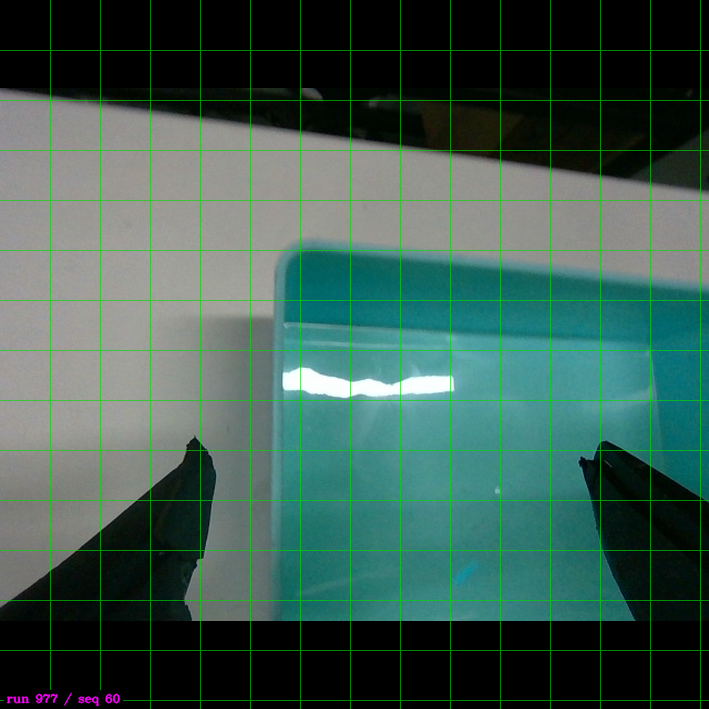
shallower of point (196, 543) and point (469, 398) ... point (196, 543)
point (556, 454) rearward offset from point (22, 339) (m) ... 0.076
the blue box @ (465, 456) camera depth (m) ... 0.285
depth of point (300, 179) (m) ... 0.290
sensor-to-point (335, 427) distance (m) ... 0.262
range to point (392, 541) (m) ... 0.261
